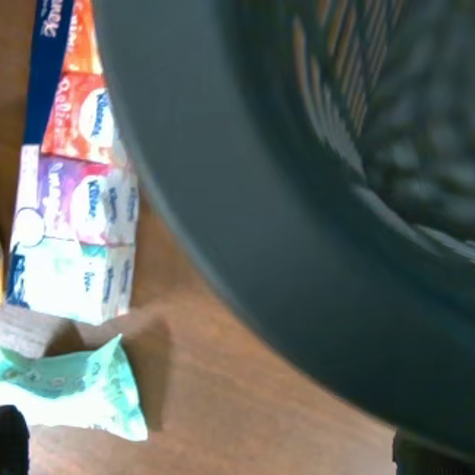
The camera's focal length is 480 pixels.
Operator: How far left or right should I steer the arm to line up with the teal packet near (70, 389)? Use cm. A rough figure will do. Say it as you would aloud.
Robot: left by eleven centimetres
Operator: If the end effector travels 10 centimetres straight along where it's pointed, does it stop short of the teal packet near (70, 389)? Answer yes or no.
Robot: yes
